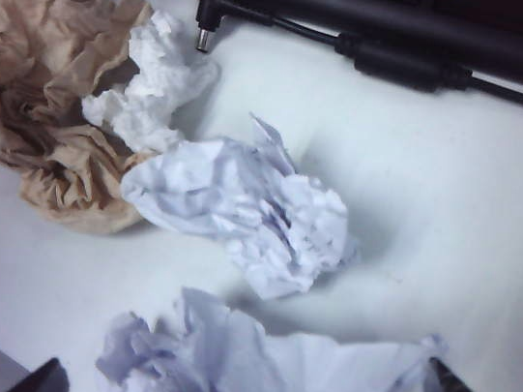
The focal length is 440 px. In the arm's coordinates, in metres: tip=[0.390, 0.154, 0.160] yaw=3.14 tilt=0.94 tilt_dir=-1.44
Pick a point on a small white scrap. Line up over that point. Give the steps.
Small white scrap: pixel (154, 82)
Where the gripper would land: (298, 366)
Offset right in the picture: about -0.060 m
Offset up in the picture: about 0.113 m
Picture right, in the arm's axes = (cos(yaw), sin(yaw)) = (cos(3.14), sin(3.14)) = (-1.000, 0.002)
Picture up, in the arm's axes = (-sin(yaw), cos(yaw)) = (-0.002, -1.000)
Move = offset right * picture right + offset up * picture up = -0.060 * (-1.000, 0.002) + 0.113 * (-0.002, -1.000) = (0.060, -0.113) m
Target = tip + move = (0.390, 0.154) + (0.060, -0.113) = (0.450, 0.041) m
Length of the move = sqrt(0.060^2 + (-0.113)^2) = 0.128 m
Already lined up (within 0.02 m)? 0.128 >= 0.02, so no
